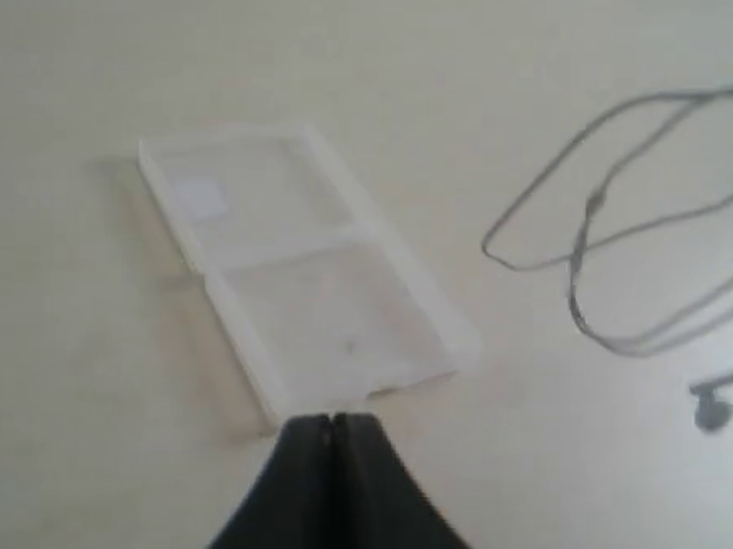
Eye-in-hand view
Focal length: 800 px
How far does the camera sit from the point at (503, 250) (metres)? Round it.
Roughly 0.48 m from the viewpoint.
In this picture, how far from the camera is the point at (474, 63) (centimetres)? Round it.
About 61 cm.
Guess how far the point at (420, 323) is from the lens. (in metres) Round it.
That's 0.42 m.
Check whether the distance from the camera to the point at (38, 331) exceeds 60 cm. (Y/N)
N
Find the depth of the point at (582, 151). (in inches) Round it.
Maybe 22 in.
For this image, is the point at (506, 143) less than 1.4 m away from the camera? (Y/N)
Y
